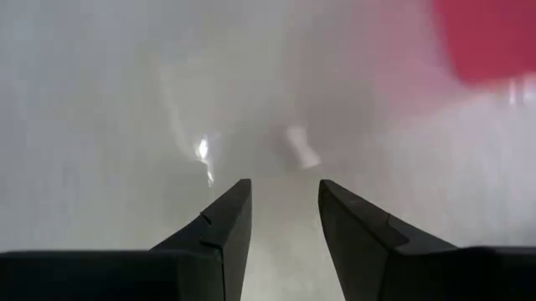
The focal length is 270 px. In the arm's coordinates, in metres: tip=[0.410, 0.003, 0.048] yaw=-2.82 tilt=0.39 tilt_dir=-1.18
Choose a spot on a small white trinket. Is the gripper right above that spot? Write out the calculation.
Small white trinket: pixel (299, 148)
Where the gripper would land: (287, 185)
Error right in the image ≈ 0.007 m
Error up in the image ≈ 0.021 m
Image right, in the arm's axes = (cos(yaw), sin(yaw)) = (cos(-2.82), sin(-2.82)) = (-0.949, -0.316)
Image up, in the arm's axes = (-sin(yaw), cos(yaw)) = (0.316, -0.949)
Move = error right × image right + error up × image up = 0.007 × (-0.949, -0.316) + 0.021 × (0.316, -0.949) = (0.000, -0.022) m
Goal = tip + move = (0.410, 0.003) + (0.000, -0.022) = (0.410, -0.019) m
Length of the move = √(0.000² + (-0.022)²) = 0.022 m
Lined up (within 0.02 m)? 0.022 ≥ 0.02, so no
